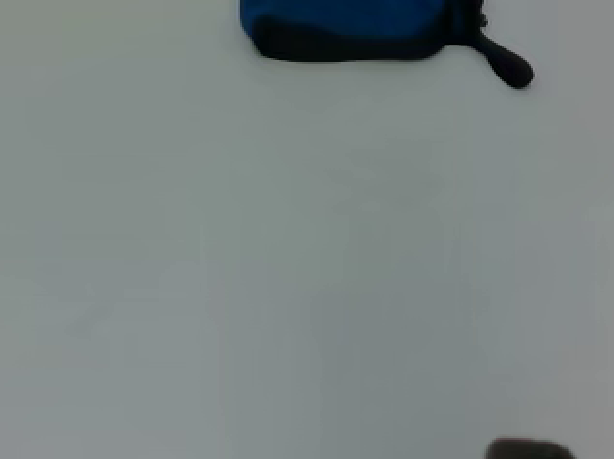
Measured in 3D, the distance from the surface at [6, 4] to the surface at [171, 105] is 11 centimeters.
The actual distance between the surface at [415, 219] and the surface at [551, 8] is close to 15 centimeters.
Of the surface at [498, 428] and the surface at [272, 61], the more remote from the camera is the surface at [272, 61].
